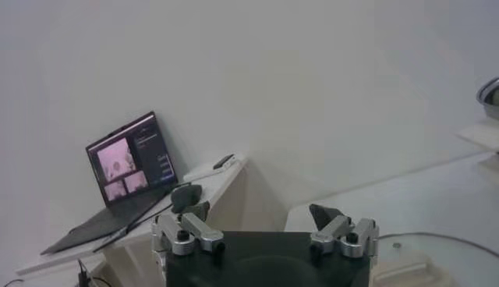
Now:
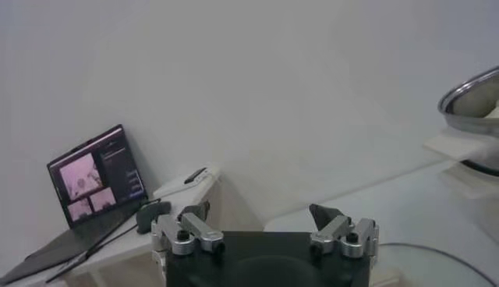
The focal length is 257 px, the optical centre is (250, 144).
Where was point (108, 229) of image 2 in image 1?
[143, 209]
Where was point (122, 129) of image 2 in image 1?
[153, 115]
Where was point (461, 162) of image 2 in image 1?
[497, 153]
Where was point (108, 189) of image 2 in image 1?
[141, 172]
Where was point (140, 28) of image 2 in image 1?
[173, 18]
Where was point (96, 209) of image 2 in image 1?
[130, 190]
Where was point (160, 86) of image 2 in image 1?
[190, 74]
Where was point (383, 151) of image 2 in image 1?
[413, 142]
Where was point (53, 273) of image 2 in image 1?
[98, 244]
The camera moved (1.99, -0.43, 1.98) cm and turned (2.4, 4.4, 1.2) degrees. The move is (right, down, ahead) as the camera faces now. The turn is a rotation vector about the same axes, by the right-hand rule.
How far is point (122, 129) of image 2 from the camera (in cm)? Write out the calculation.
Same point in image 1: (153, 115)
Lens distortion: small
With the camera's turn undone = (153, 115) rotated by (-2.4, -4.4, -1.2) degrees = (130, 127)
Parallax in x = 130 − 122 = 8 px, too small to triangulate
Depth by eye ≈ 79.8 cm
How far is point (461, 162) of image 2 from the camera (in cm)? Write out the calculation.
Same point in image 1: (497, 153)
Lens distortion: small
With the camera's turn undone = (497, 153) rotated by (-2.4, -4.4, -1.2) degrees = (462, 158)
Parallax in y = 158 − 162 = -4 px, too small to triangulate
Depth by eye ≈ 35.1 cm
